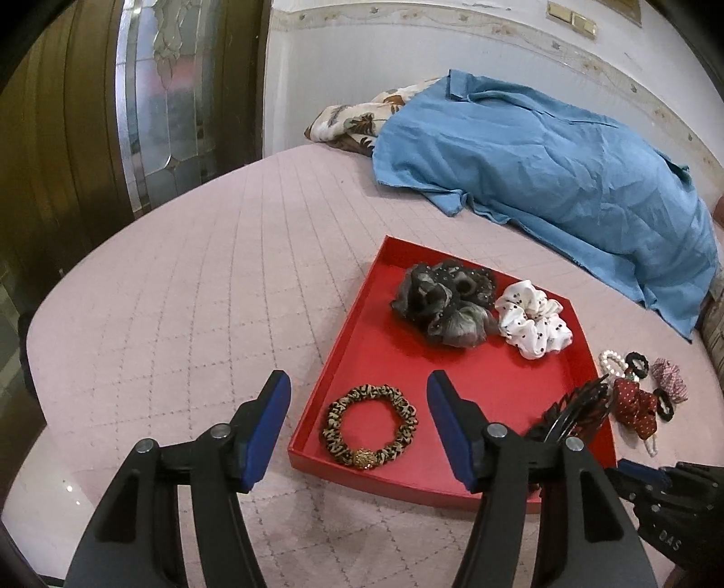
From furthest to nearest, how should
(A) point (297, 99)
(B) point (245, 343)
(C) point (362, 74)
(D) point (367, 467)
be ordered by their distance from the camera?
(A) point (297, 99) > (C) point (362, 74) > (B) point (245, 343) > (D) point (367, 467)

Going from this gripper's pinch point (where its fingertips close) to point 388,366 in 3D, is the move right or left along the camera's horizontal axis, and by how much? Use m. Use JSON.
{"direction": "right", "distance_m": 0.022}

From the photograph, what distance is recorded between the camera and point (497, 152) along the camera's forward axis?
0.45 metres

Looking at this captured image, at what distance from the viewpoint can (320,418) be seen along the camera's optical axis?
0.537 ft

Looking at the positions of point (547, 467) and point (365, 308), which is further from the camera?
point (365, 308)

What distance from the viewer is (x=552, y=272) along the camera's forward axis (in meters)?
0.38

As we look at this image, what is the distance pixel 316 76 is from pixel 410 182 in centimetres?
71.4

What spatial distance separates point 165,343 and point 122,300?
11.0cm

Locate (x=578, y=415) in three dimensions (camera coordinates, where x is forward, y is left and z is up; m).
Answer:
(0.145, -0.160, -0.082)

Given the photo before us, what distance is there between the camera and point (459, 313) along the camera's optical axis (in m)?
0.22

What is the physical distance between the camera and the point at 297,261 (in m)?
0.30

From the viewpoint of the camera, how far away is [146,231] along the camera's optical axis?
1.084 feet

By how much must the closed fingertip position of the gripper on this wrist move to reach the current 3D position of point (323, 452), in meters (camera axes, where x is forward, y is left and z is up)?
(0.018, 0.022, -0.054)

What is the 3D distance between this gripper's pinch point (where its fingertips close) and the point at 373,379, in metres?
0.07

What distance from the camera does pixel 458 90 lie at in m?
0.58

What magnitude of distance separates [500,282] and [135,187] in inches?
35.51

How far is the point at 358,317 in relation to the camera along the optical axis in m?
0.24

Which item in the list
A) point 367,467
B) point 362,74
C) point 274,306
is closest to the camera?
point 367,467

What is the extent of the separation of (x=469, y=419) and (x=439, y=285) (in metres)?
0.15

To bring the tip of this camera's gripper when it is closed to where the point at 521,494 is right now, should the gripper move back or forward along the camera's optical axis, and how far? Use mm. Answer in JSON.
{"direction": "back", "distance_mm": 84}

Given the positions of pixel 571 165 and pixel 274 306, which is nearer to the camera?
pixel 274 306

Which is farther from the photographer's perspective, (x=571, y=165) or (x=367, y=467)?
(x=571, y=165)

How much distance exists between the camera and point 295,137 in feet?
3.20

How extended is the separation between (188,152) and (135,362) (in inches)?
32.64

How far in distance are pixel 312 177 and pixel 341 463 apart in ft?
1.65

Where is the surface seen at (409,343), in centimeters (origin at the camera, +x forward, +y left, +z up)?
(22.7, -4.1, -3.3)

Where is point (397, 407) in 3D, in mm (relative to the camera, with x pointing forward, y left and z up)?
(174, -25, -69)
